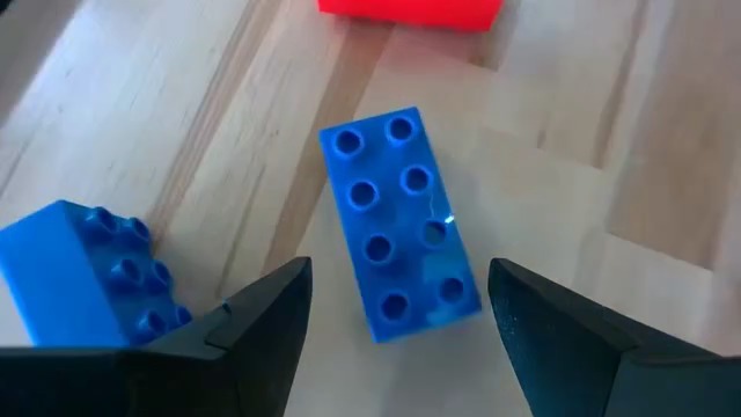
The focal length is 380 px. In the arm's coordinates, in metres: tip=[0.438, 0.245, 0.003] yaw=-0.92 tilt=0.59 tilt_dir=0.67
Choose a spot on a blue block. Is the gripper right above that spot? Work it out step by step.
Blue block: at (398, 222)
Spot straight below the gripper: (407, 277)
Error right in the image ≈ -0.002 m
Error up in the image ≈ 0.014 m
Image right, in the arm's axes = (cos(yaw), sin(yaw)) = (cos(-0.92), sin(-0.92)) = (0.606, -0.796)
Image up, in the arm's axes = (-sin(yaw), cos(yaw)) = (0.796, 0.606)
Move = error right × image right + error up × image up = -0.002 × (0.606, -0.796) + 0.014 × (0.796, 0.606) = (0.010, 0.010) m
Goal = tip + move = (0.438, 0.245) + (0.010, 0.010) = (0.448, 0.255) m
Distance to move = √(0.010² + 0.010²) = 0.014 m
Lined up (within 0.02 m)? 0.014 < 0.02, so yes
